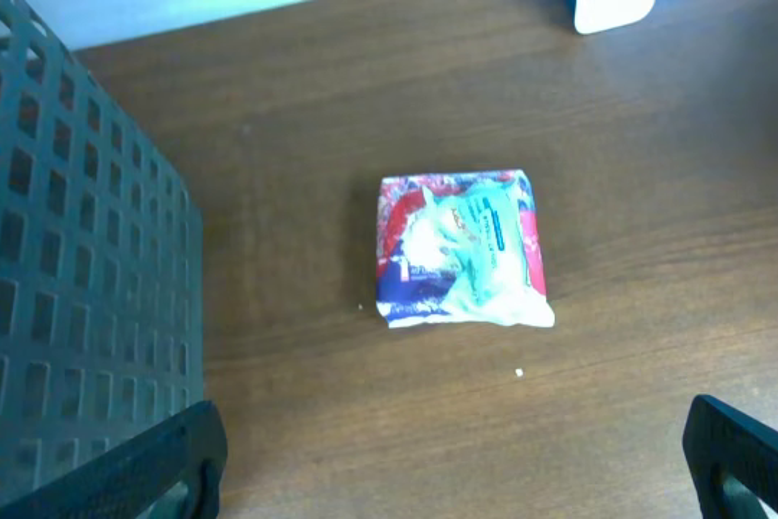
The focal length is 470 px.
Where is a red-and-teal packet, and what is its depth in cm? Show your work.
Location: (460, 248)
Edge pixels: (376, 250), (539, 248)
Size in pixels = sqrt((539 - 376)^2 + (250 - 248)^2) = 163 px
Actual size ≈ 13.2 cm
Depth = focal length * actual size / size in pixels = 470 * 13.2 / 163 = 38.1 cm
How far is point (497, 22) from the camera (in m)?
0.53
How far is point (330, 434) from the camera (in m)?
0.39
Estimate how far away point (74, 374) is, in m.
0.25
